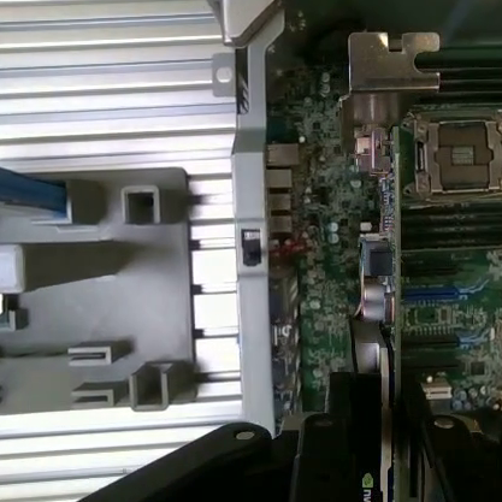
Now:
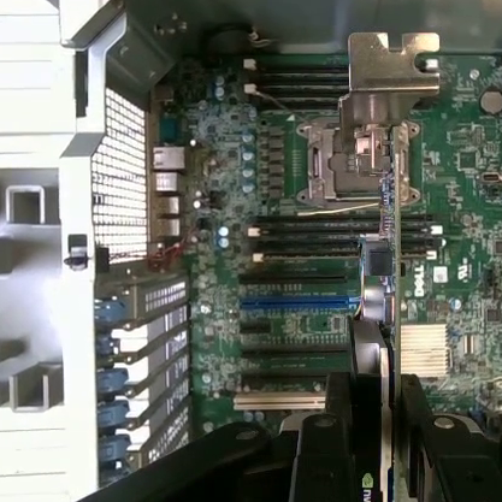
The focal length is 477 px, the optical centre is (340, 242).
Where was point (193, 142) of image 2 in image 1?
[302, 139]
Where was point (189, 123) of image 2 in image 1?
[294, 120]
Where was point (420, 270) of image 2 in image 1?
out of view
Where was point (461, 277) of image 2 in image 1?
out of view
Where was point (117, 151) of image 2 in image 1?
hidden
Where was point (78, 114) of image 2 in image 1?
[238, 111]
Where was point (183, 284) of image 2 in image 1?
[296, 280]
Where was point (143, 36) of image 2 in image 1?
[287, 34]
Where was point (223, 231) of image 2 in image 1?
[333, 227]
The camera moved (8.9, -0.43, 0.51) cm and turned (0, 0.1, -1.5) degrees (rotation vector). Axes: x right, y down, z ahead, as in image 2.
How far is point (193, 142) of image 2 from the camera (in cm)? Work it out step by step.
In image 1: (302, 139)
Lens distortion: small
Corrected for the turn = (302, 139) rotated by (0, -0.1, 1.5) degrees = (304, 138)
Disparity in x = 304 - 193 = 111 px
Pixels from centre = 304 - 340 = -36 px
Depth = (focal length * move right - pixels from centre * move ahead) / disparity = (477 * 8.9 - (-36) * 0.51) / 111 = (4245.3 - (-18.36)) / 111 = 4263.66 / 111 = 38.4 cm
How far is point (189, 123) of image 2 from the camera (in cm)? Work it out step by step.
In image 1: (294, 120)
Lens distortion: small
Corrected for the turn = (294, 120) rotated by (0, -0.1, 1.5) degrees = (296, 119)
Disparity in x = 296 - 189 = 107 px
Pixels from centre = 296 - 340 = -44 px
Depth = (focal length * move right - pixels from centre * move ahead) / disparity = (477 * 8.9 - (-44) * 0.51) / 107 = (4245.3 - (-22.44)) / 107 = 4267.74 / 107 = 39.9 cm
